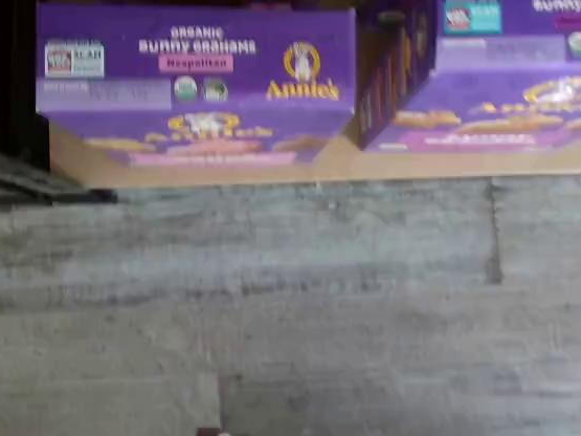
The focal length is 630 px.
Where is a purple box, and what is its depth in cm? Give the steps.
Pixel: (160, 85)
Edge pixels: (37, 83), (354, 90)
Size in the image = √((354 − 37)² + (90 − 83)²) = 317 px
Physical size ≈ 13.5 cm
Depth = focal length × physical size ÷ size in the image = 630 × 13.5 ÷ 317 = 26.8 cm
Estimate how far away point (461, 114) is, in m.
0.347
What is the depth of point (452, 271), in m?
0.533
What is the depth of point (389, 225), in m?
0.537
